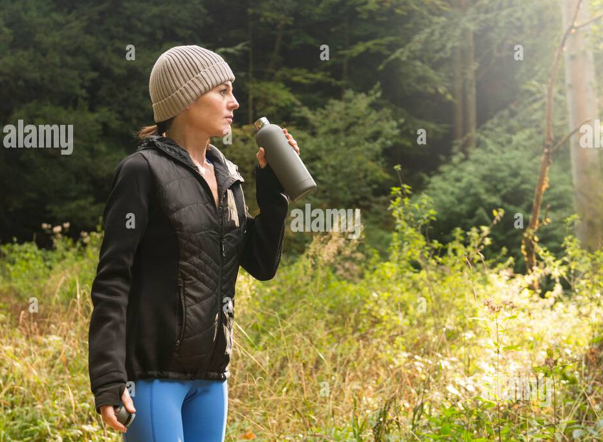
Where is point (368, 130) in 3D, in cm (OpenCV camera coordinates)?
(134, -181, 1644)

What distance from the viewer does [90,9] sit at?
1816cm

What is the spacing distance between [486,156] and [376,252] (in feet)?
20.4

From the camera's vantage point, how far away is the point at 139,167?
7.24 feet

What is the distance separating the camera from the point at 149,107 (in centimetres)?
1681

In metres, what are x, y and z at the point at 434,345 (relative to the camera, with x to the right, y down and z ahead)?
(0.84, 0.78, 5.09)

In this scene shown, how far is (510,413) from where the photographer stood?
144 inches

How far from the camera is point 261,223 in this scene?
8.22 ft

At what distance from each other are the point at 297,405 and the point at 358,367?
27.2 inches

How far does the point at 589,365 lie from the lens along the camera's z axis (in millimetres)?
4817

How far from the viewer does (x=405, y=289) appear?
685 centimetres

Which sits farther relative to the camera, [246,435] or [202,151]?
[246,435]

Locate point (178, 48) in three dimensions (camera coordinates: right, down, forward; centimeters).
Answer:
(-36, -51, 243)

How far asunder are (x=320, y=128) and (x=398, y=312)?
35.2ft

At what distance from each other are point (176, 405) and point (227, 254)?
0.45 meters

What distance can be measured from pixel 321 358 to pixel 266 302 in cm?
149

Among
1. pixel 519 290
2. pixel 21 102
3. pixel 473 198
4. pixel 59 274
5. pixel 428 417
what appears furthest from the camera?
pixel 21 102

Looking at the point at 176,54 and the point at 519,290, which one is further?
the point at 519,290

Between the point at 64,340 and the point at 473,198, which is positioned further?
the point at 473,198

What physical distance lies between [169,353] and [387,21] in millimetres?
18743

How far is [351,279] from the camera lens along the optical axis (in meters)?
8.74

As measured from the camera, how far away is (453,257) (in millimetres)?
7431

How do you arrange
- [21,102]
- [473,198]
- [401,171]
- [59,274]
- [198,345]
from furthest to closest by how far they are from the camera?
[401,171] > [21,102] > [473,198] > [59,274] > [198,345]
